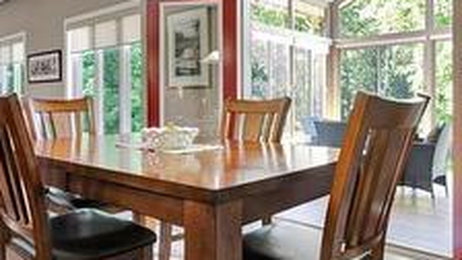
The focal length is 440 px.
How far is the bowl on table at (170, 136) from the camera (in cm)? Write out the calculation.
Edge pixels: (141, 137), (196, 138)
Physical span ≈ 22.8 cm
Span in pixels = √((196 − 141)² + (138 − 137)²) = 55 px
Depth = focal length × physical span / span in pixels = 440 × 22.8 / 55 = 182.4 cm
